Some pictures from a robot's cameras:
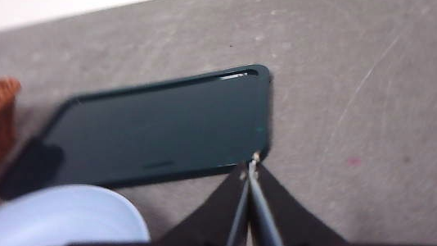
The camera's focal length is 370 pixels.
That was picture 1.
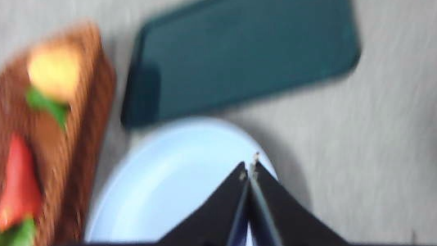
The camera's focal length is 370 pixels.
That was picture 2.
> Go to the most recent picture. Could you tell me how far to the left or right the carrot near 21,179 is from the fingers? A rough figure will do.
Left: 26 centimeters.
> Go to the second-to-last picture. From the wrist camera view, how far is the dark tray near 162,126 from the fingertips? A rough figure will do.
26 centimeters.
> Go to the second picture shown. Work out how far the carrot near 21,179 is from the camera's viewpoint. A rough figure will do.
43 centimeters.
